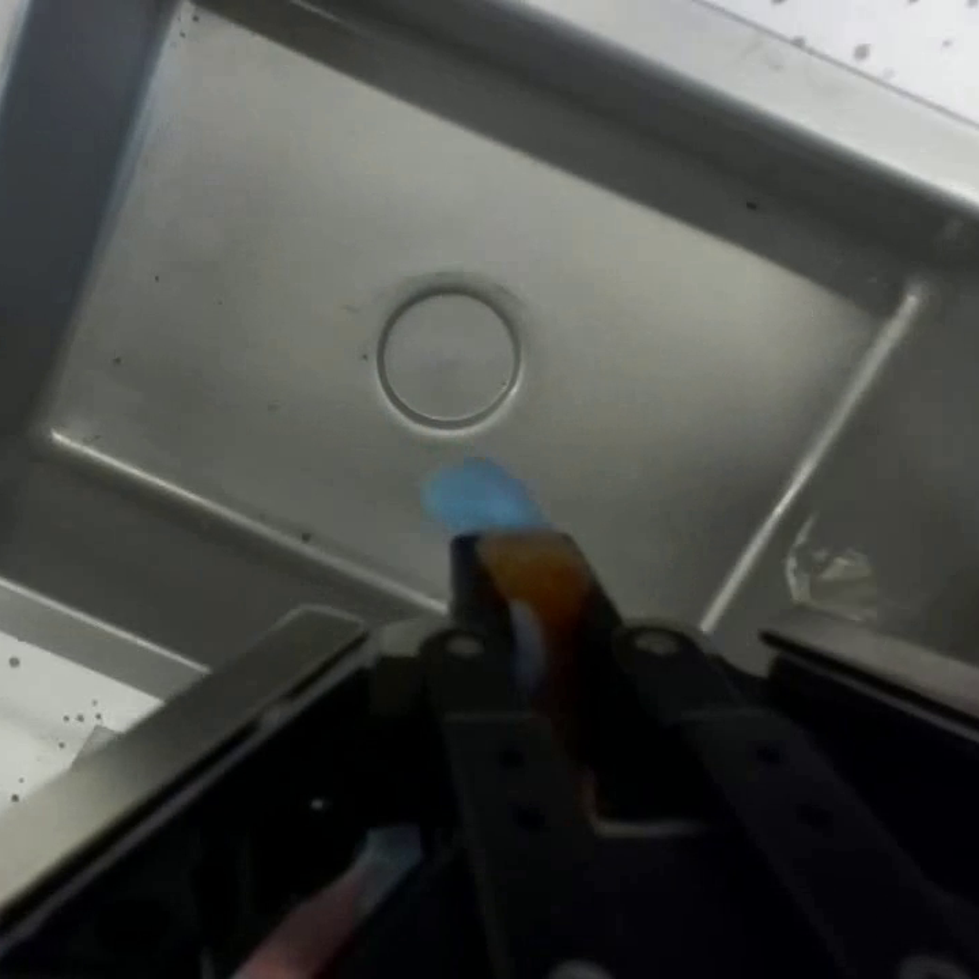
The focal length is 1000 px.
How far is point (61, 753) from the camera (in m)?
0.260
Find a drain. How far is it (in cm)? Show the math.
Position in the image: (448, 344)
Edges: (409, 416), (486, 302)
Apparent span = √((486 - 409)² + (416 - 302)²) = 138 px
Real span ≈ 3.9 cm
Depth = focal length × real span / apparent span = 1000 × 3.9 / 138 = 28.3 cm
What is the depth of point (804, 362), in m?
0.269
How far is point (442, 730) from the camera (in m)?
0.102
